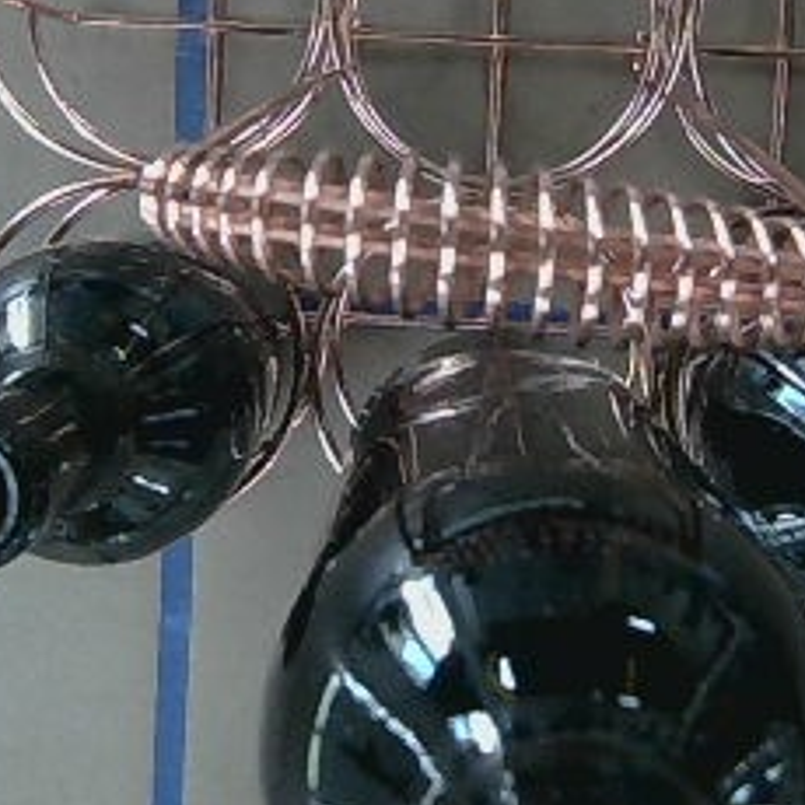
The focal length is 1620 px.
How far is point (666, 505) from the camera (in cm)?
20.5
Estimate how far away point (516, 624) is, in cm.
18.5
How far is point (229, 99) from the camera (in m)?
0.50
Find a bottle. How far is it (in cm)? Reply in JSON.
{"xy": [117, 383], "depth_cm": 31.7}
